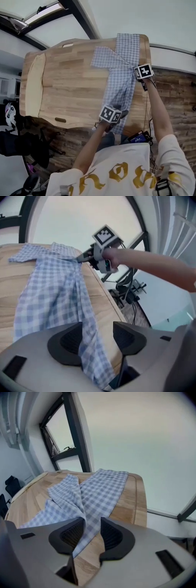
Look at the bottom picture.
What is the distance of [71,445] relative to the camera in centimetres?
77.2

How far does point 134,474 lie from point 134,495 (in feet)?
0.544

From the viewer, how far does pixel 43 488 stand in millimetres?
317

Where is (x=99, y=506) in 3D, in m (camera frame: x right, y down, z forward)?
(0.005, 0.048, 0.167)

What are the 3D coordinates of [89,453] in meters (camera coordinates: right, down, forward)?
(-0.099, -0.472, 0.667)

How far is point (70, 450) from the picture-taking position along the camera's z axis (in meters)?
0.664

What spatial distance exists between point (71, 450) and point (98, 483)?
76.1 centimetres

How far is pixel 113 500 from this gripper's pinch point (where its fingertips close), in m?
0.100

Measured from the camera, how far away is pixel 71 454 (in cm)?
71.1

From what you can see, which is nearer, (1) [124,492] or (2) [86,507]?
(2) [86,507]

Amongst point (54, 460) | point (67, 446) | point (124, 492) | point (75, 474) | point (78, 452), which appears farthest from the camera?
point (54, 460)

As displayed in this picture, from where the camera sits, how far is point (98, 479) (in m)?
0.277

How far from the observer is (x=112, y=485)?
23.4 centimetres

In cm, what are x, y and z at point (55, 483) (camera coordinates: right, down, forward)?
(-28.5, -3.9, 32.8)

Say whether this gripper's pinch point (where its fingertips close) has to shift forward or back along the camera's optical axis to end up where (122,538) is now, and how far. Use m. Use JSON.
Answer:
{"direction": "back", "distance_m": 0.057}

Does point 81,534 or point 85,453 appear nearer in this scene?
point 81,534

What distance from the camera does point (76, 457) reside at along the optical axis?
741 millimetres

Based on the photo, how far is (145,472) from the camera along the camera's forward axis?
1.697 feet

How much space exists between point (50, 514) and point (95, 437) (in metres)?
0.759

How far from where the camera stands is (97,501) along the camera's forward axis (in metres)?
0.182

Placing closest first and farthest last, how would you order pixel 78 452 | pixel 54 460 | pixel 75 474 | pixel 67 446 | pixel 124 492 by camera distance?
1. pixel 124 492
2. pixel 75 474
3. pixel 78 452
4. pixel 67 446
5. pixel 54 460

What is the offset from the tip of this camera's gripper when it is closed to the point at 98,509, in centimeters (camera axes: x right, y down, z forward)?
(2.0, 0.6, 5.2)

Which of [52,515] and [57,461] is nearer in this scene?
[52,515]

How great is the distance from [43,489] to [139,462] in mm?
857

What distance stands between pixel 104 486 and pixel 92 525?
0.150 m

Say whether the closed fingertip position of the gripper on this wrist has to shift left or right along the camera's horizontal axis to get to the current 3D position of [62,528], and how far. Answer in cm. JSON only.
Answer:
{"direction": "left", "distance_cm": 2.7}

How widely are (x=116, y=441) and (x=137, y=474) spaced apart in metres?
0.400
